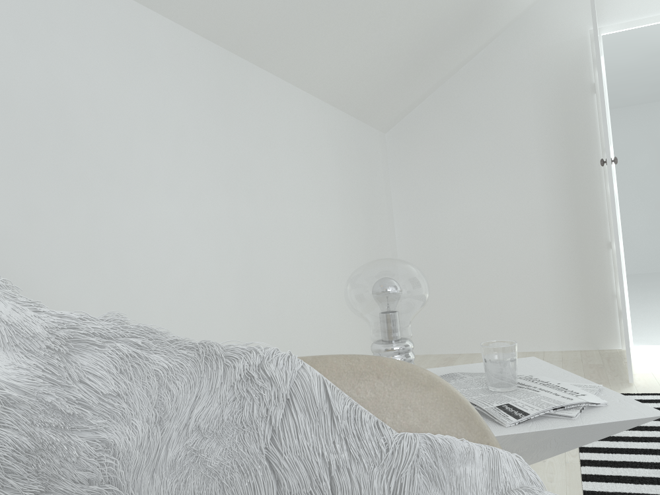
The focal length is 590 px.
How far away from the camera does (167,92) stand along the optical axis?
185cm

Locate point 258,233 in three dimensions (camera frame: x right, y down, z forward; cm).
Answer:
(-28, -5, 233)

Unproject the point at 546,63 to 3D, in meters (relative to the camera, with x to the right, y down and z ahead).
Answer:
(1.43, -1.22, 3.87)

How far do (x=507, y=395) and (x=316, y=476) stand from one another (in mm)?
463

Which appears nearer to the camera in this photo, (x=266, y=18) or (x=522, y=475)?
(x=522, y=475)

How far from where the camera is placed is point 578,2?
12.4 feet

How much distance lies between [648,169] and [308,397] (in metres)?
9.29

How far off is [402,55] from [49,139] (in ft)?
7.60

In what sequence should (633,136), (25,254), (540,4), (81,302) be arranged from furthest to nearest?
(633,136), (540,4), (81,302), (25,254)

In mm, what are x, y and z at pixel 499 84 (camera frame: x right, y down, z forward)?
(1151, -1109, 3980)

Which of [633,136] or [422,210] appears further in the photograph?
[633,136]

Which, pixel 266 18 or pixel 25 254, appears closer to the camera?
pixel 25 254

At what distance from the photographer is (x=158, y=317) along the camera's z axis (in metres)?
1.71

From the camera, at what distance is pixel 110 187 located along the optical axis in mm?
1573

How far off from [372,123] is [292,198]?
57.9 inches

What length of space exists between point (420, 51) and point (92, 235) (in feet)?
8.07

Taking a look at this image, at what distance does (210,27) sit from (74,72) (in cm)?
70

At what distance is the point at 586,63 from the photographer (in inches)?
149

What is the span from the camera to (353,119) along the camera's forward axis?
11.8ft

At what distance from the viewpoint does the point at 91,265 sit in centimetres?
148

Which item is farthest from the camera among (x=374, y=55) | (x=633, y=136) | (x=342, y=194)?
(x=633, y=136)

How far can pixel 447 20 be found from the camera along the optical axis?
3.24 meters

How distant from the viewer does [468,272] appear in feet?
13.4
